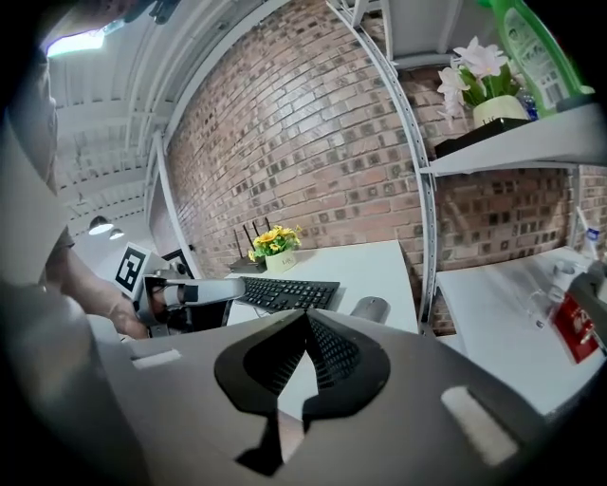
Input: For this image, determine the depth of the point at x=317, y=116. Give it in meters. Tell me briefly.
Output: The point at x=317, y=116 lies at roughly 0.504 meters from the camera.
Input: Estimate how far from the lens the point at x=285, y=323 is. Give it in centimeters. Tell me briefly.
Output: Looking through the camera, the point at x=285, y=323 is about 8.4 centimeters away.
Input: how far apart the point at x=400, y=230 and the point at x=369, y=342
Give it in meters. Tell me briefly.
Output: The Euclidean distance from the point at x=400, y=230 to the point at x=369, y=342 measures 0.580 meters.
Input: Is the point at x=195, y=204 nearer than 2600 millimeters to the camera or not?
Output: yes
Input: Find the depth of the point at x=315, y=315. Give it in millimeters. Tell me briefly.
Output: The camera is separated from the point at x=315, y=315 by 94 millimeters.
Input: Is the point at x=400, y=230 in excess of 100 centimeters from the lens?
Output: no
